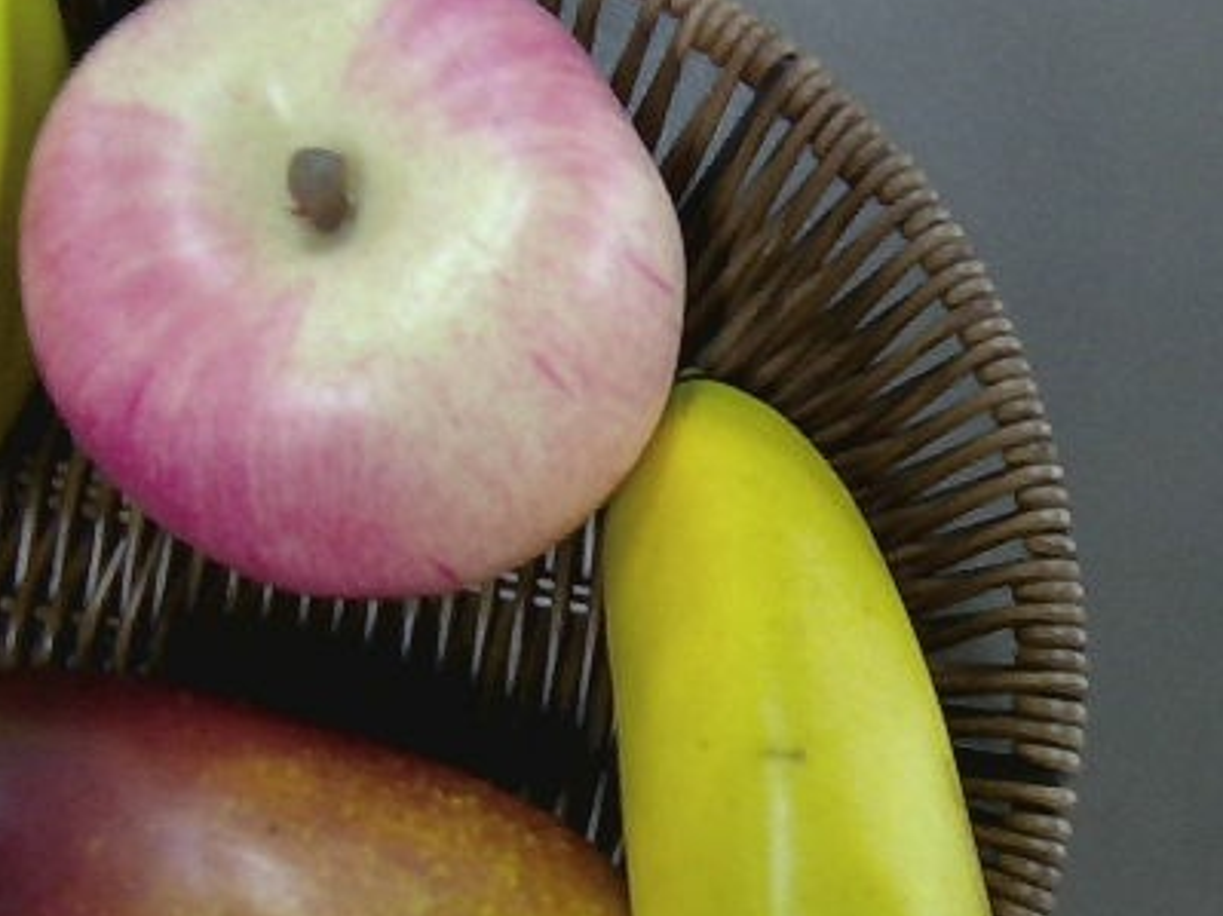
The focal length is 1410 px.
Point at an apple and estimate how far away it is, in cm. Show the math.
Pixel: (357, 271)
Edge pixels: (77, 440), (617, 108)
Size in pixels = sqrt((617 - 77)^2 + (440 - 108)^2) = 634 px
True size ≈ 7.4 cm
Distance from the camera = focal length * true size / size in pixels = 1410 * 7.4 / 634 = 16.5 cm
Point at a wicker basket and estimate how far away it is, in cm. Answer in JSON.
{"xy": [841, 295], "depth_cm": 21.4}
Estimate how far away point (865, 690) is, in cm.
16.2
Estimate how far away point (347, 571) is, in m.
0.168
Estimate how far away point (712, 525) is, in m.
0.171
